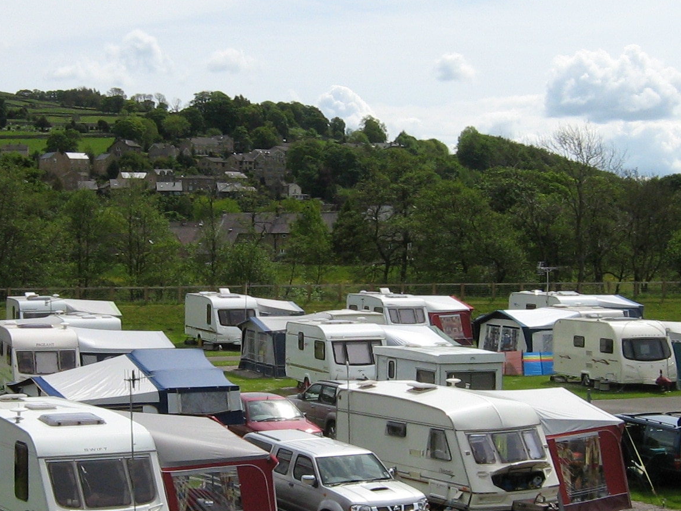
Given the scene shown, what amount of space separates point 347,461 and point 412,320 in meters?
24.1

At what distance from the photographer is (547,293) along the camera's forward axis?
4829cm

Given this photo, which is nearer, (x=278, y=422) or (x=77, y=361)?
(x=278, y=422)

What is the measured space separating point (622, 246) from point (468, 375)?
5016cm

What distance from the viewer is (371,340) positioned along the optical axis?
1338 inches

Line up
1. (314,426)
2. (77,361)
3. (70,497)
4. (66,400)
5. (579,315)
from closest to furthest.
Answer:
(70,497) < (66,400) < (314,426) < (77,361) < (579,315)

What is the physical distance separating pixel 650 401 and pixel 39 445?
23487mm

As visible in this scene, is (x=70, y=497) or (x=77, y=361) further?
(x=77, y=361)

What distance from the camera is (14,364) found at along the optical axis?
31690mm

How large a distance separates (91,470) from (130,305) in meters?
40.4

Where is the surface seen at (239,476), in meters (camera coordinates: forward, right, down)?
(17.36, -1.68, 3.69)

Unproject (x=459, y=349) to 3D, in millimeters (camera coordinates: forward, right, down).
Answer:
(29865, 3284, 2647)

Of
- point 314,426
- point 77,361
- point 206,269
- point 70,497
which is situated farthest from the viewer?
point 206,269

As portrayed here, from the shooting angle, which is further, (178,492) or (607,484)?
(607,484)

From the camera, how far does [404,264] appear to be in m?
74.0

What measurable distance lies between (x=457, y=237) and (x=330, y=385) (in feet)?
147

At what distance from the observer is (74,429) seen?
16381 mm

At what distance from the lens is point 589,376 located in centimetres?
3714

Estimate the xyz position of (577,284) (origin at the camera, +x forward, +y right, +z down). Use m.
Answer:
(66.88, 14.47, 1.84)

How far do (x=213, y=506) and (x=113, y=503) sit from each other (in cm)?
187

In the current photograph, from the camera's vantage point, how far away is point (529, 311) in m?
41.9

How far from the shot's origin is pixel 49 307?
130 feet

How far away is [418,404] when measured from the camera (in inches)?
814
